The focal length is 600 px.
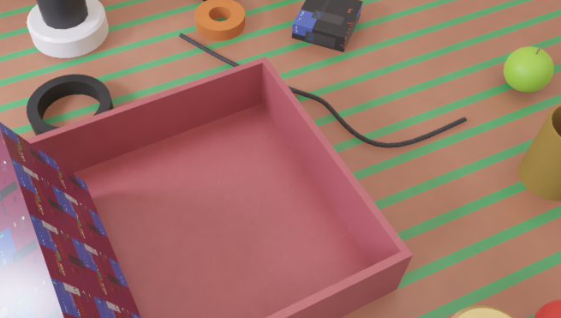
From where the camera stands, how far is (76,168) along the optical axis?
69.5cm

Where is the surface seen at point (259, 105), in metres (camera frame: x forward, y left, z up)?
(0.776, 0.027, 0.070)

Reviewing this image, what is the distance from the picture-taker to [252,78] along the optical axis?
2.403ft

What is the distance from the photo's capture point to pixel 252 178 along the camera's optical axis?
2.316 ft

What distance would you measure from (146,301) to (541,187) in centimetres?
45.8

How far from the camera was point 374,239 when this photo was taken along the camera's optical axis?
61.8 centimetres

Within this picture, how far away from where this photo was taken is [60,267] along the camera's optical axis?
18.73 inches

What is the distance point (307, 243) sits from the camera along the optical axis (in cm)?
65.8

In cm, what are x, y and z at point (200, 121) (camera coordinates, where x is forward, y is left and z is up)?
(74.4, 9.9, 4.7)

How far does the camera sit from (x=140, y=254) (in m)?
0.640

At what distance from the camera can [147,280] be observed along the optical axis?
2.039ft

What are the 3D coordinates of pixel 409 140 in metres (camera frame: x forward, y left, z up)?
(0.748, -0.159, 0.023)

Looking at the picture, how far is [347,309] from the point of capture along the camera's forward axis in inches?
23.61
